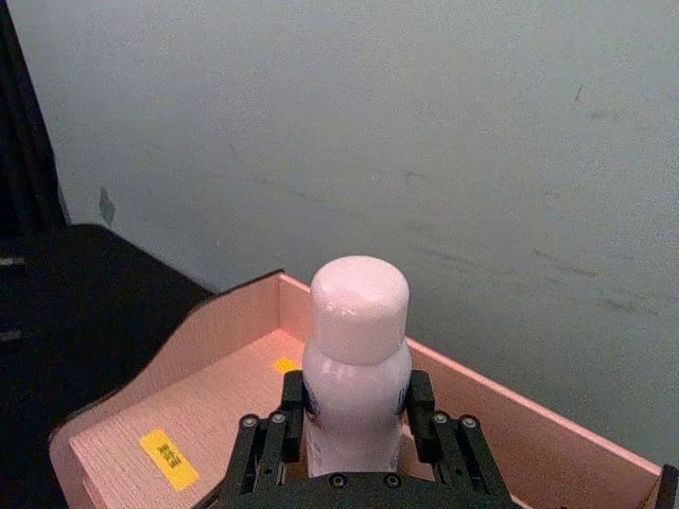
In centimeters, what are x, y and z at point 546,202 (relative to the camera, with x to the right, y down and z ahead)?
(13.6, -3.4, 27.0)

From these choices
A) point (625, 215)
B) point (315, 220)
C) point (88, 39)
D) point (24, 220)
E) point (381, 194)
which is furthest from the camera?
point (24, 220)

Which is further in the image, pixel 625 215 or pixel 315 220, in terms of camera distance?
pixel 315 220

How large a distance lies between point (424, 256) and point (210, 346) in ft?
0.605

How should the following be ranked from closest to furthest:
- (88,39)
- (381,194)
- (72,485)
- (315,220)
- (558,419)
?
(558,419), (72,485), (381,194), (315,220), (88,39)

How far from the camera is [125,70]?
0.556 m

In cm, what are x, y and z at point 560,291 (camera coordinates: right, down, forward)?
(15.2, 2.5, 28.2)

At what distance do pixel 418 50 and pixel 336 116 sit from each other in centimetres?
9.0

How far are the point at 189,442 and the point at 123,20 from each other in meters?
0.519

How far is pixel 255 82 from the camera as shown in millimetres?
405

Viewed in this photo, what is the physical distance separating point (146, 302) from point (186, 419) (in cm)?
32.1

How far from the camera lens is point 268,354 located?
33.8 cm

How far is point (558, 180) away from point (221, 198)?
37.5cm

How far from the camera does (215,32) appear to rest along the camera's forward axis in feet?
1.373

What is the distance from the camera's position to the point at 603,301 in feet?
0.878

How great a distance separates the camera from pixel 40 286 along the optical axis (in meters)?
0.583

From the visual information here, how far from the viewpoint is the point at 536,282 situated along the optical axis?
292 mm

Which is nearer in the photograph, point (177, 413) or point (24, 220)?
point (177, 413)

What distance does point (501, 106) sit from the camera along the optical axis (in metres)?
0.268

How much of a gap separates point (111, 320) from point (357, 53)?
425 millimetres

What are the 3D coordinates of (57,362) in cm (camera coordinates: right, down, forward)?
(-29.9, 11.5, 44.3)

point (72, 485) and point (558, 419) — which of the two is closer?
point (558, 419)

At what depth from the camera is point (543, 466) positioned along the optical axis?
0.227m
